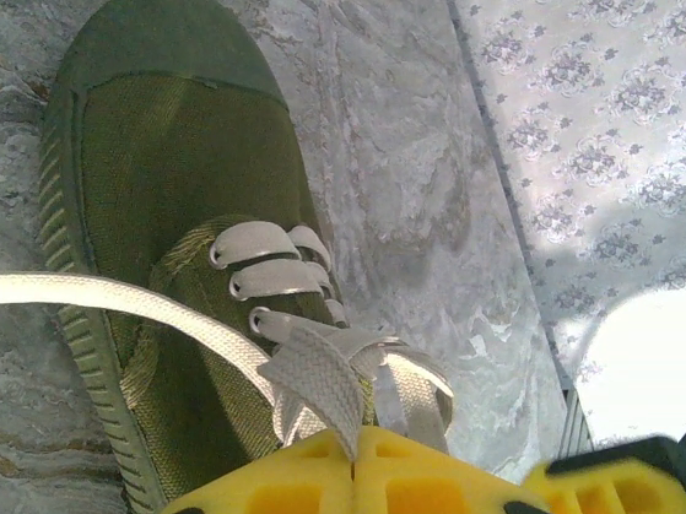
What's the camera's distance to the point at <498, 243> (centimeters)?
about 52.7 cm
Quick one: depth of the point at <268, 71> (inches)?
about 7.5 in
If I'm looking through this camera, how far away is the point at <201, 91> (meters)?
about 0.159 m
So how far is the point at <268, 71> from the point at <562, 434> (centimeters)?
about 57.4 cm
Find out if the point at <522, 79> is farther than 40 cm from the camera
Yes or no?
yes
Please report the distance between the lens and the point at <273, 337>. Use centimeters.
about 12.2 cm
